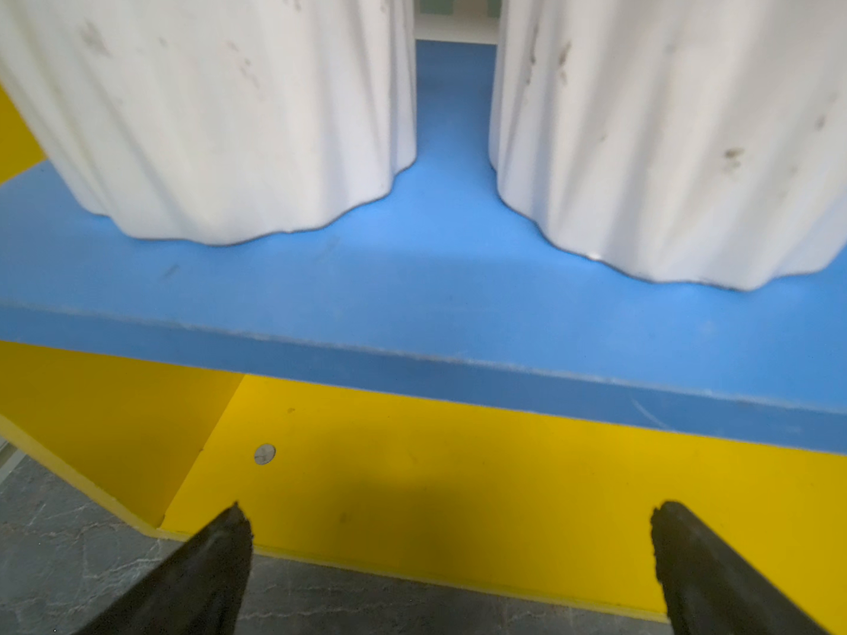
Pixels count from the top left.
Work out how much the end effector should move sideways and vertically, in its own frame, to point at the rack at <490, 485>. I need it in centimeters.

1.9 cm to the right, 6.6 cm down

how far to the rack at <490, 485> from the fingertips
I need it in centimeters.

9.7 cm

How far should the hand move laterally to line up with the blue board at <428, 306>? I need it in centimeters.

0.4 cm to the left

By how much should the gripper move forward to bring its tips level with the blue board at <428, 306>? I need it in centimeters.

0.8 cm

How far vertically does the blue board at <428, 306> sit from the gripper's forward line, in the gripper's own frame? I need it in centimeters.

5.3 cm up

